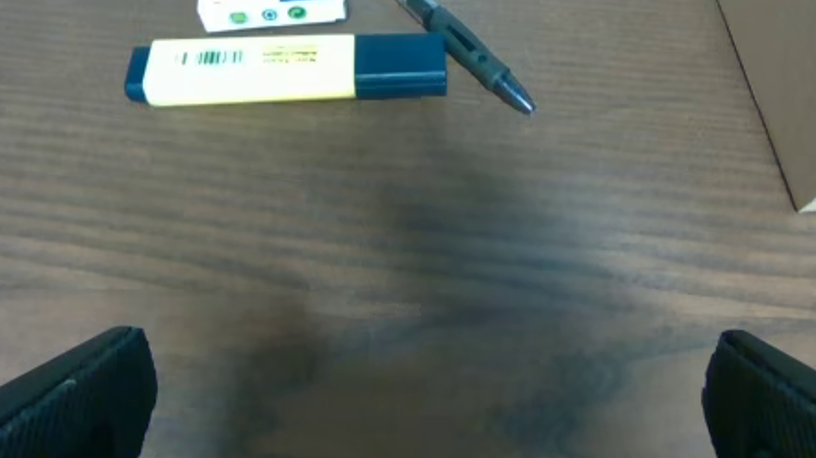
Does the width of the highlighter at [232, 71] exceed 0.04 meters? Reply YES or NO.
NO
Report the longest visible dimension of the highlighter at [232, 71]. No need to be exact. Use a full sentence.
Based on the photo, the length of the highlighter at [232, 71] is estimated at 0.11 meters.
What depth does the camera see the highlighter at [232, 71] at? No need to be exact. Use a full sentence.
The estimated depth of the highlighter at [232, 71] from the camera is 0.21 meters.
